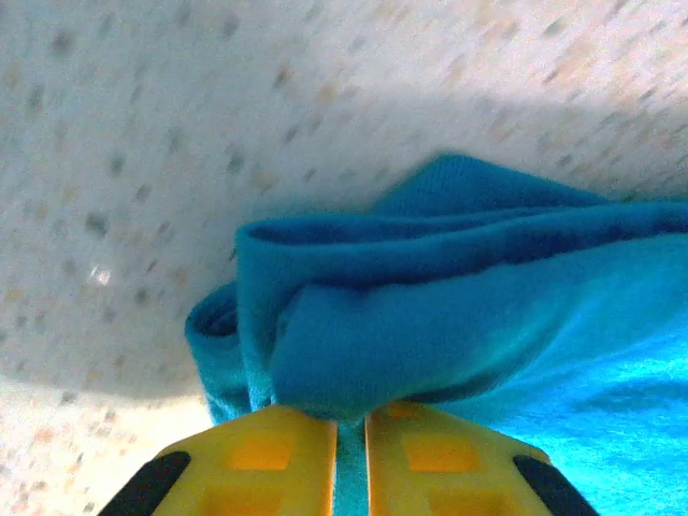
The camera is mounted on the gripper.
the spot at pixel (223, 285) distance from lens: 3 inches
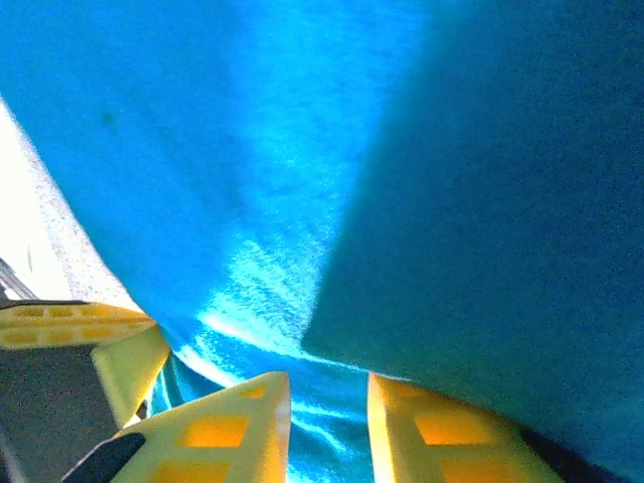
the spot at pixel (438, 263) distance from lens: 3 inches
